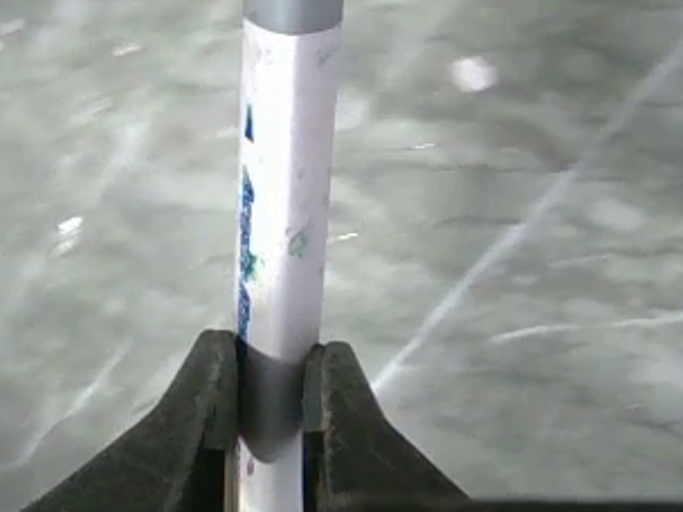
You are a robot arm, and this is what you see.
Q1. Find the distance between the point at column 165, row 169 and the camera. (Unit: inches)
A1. Approximately 8.7 inches.

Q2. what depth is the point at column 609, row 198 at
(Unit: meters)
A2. Approximately 0.194 meters.

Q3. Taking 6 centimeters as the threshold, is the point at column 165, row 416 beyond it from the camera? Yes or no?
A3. Yes.

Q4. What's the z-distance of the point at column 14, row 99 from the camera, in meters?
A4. Approximately 0.224 meters.

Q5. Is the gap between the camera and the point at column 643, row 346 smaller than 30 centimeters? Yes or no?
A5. Yes.

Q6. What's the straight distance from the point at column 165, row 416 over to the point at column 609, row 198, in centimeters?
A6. Approximately 11.7 centimeters.

